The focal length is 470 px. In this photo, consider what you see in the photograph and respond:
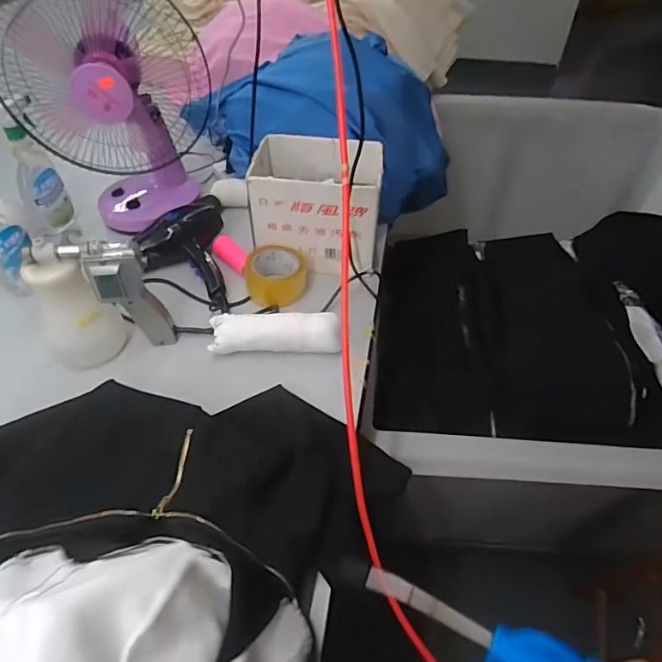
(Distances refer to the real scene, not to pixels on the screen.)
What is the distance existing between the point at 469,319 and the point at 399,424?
0.289 m

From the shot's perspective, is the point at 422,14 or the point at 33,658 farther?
the point at 422,14

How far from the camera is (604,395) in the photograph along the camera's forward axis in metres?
0.942

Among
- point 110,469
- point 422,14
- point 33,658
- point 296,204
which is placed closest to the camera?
point 33,658

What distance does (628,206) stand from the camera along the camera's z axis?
1.938 meters

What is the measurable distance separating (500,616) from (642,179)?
64.14 inches

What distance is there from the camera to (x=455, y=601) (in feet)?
3.863

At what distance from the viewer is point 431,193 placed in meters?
1.227

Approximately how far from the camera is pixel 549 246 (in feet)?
4.656

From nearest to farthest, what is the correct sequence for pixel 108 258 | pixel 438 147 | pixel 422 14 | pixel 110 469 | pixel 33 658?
pixel 33 658 → pixel 110 469 → pixel 108 258 → pixel 438 147 → pixel 422 14

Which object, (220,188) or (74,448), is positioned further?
(220,188)

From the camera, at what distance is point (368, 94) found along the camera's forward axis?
1.079m

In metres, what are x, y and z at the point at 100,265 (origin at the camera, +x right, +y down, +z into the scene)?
(-0.314, -0.089, 0.655)

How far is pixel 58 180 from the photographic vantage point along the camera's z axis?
0.963 m

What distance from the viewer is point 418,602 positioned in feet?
0.995

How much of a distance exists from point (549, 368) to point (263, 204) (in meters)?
0.714

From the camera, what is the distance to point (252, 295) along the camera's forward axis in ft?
2.761

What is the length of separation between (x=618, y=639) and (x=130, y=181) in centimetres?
150.9

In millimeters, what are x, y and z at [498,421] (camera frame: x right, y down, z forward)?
(294, 159, 825)

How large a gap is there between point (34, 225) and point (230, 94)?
539mm

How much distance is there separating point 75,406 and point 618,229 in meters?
1.422

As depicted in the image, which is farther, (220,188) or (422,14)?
(422,14)

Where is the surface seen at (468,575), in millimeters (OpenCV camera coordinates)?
(348, 617, 1184)
